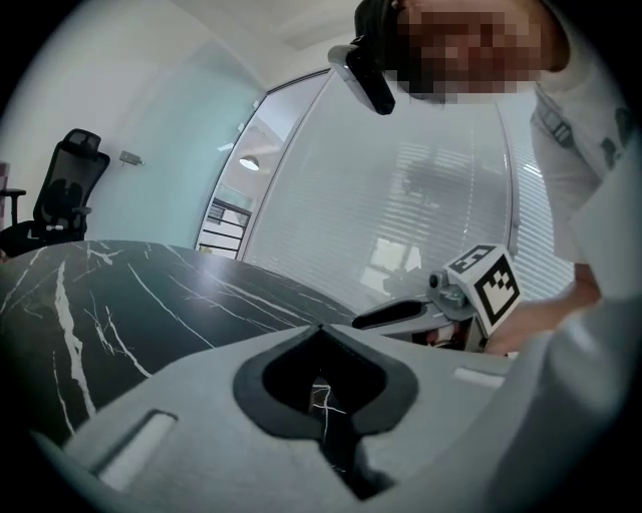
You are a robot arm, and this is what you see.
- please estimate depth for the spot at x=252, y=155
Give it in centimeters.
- 228.2 cm.
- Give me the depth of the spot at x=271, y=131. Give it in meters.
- 1.742 m.
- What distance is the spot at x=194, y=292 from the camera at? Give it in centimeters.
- 23.6 cm.
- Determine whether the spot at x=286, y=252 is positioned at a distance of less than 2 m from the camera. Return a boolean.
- True
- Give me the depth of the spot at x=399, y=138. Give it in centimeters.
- 50.6 cm.
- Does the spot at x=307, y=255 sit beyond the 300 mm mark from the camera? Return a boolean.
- True
